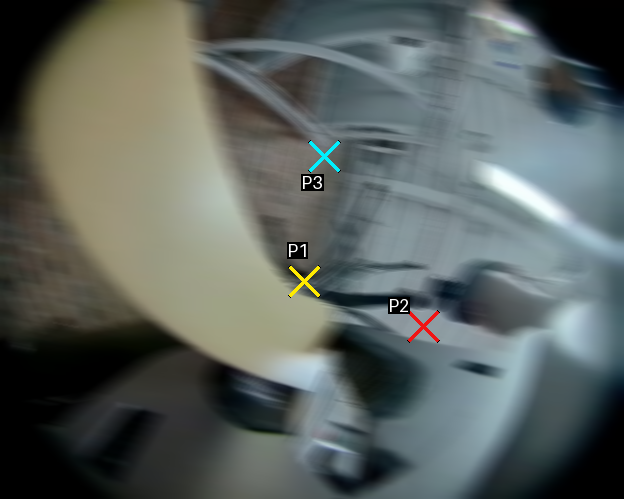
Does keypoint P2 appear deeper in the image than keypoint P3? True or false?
True
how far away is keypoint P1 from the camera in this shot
18.8 centimeters
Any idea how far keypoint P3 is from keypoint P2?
203.1 centimeters
